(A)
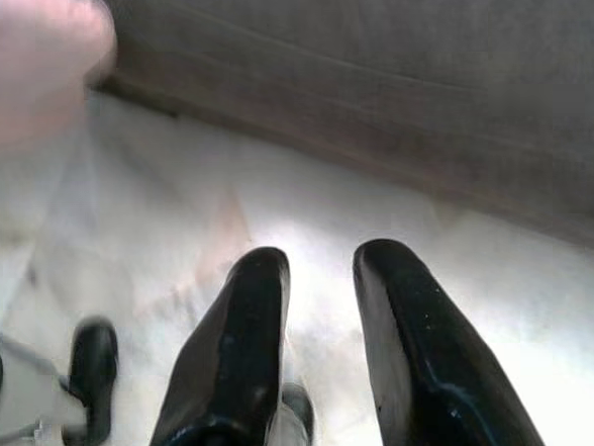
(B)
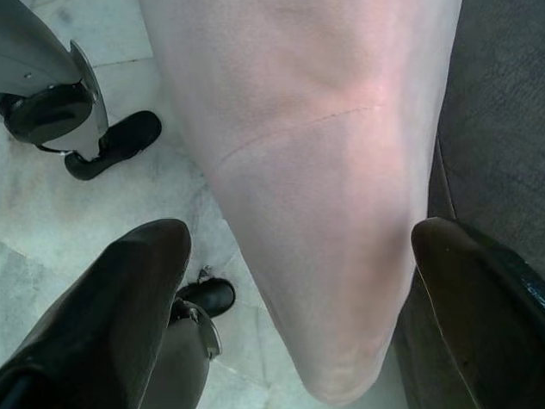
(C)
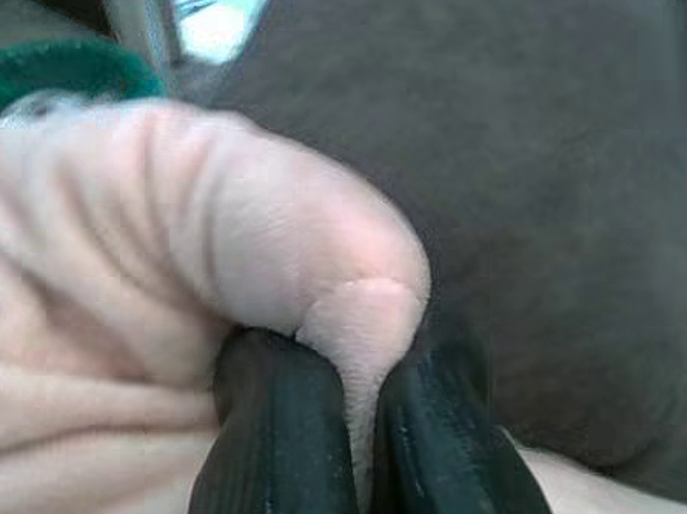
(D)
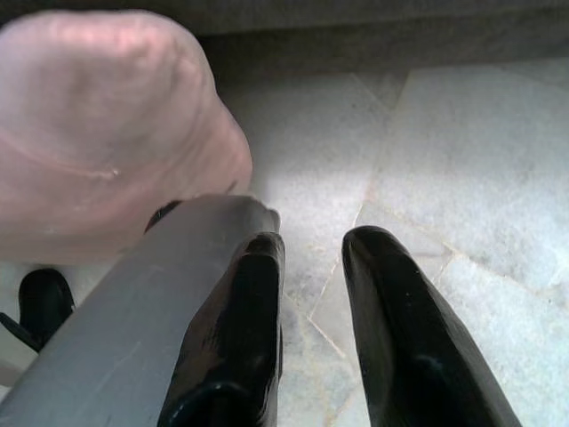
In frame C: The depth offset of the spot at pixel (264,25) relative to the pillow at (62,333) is 0.183 metres.
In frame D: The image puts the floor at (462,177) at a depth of 0.526 metres.
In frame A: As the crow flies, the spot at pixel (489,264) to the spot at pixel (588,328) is 0.162 metres.
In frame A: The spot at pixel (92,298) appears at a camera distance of 0.662 metres.
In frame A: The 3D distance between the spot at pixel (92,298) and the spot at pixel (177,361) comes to 0.680 metres.
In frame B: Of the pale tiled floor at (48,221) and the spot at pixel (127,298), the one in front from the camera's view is the spot at pixel (127,298).
